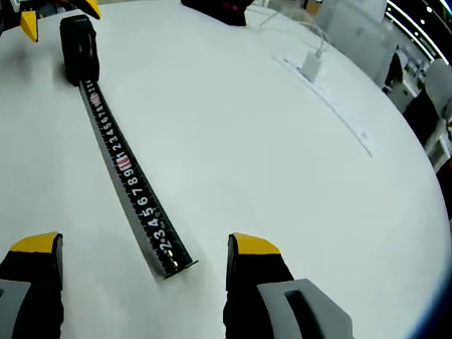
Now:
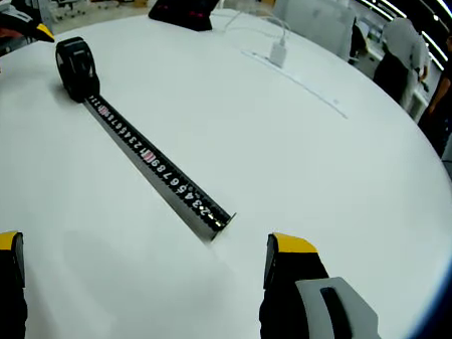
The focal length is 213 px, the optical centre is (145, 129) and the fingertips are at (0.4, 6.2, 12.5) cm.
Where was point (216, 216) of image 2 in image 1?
[176, 255]
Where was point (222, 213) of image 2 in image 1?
[184, 254]
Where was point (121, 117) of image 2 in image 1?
[108, 110]
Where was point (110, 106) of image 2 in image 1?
[102, 95]
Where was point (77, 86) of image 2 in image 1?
[74, 67]
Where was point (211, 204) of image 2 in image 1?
[175, 239]
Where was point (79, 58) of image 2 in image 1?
[80, 39]
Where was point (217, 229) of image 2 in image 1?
[172, 271]
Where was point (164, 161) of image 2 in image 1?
[138, 173]
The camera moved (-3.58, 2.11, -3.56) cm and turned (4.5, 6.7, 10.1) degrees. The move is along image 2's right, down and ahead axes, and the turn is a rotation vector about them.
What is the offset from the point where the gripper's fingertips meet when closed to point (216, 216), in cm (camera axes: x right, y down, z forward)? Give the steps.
Match in image 1: (176, 255)
Lens distortion: too large to triangulate
Depth ≈ 15.8 cm
Right of the camera ≈ 5.8 cm
Down from the camera ≈ 7.2 cm
From the fingertips = (right, down, depth) - fingertips = (5.8, 7.2, 15.8) - (0.4, 6.2, 12.5) = (5.4, 1.0, 3.3) cm
Is that point where the fingertips would close? no
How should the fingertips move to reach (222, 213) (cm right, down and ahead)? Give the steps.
Match in image 1: (184, 254)
Lens distortion: too large to triangulate
Depth ≈ 15.8 cm
Right of the camera ≈ 6.3 cm
Down from the camera ≈ 7.0 cm
From the fingertips = (right, down, depth) - fingertips = (6.3, 7.0, 15.8) - (0.4, 6.2, 12.5) = (5.9, 0.8, 3.3) cm
Is that point where the fingertips would close? no
